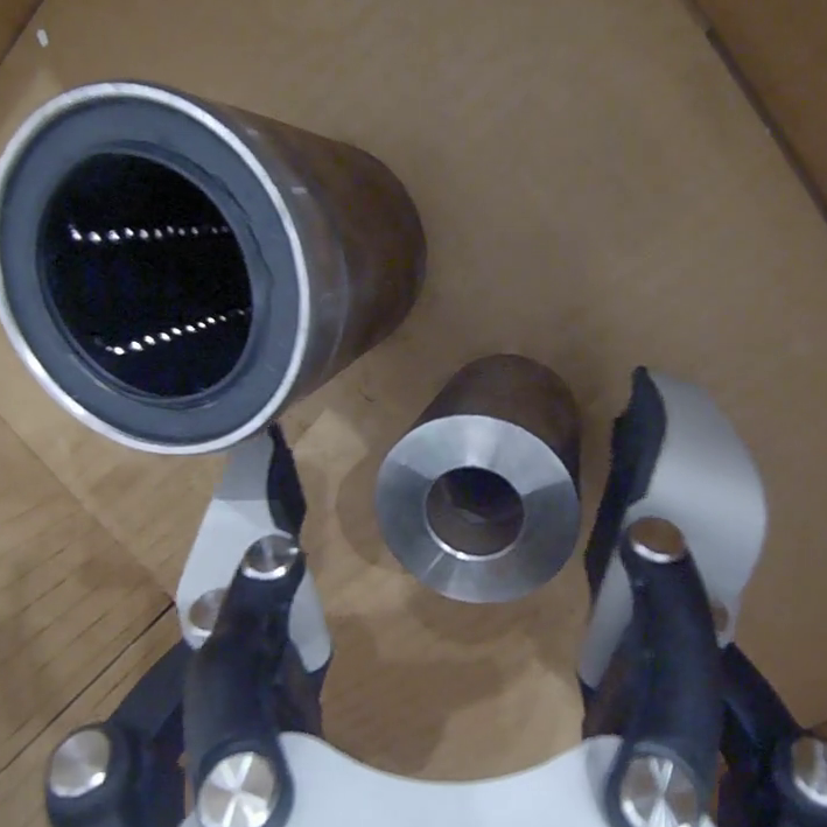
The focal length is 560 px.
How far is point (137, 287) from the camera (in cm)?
9.5
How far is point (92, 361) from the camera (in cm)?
8.3
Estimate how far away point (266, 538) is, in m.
0.089
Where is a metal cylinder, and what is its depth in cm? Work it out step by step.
Location: (475, 498)
Edges: (378, 477), (579, 479)
Apparent span = √((579 - 378)² + (479 - 477)²) = 201 px
Physical span ≈ 3.7 cm
Distance = focal length · physical span / apparent span = 560 · 3.7 / 201 = 10.3 cm
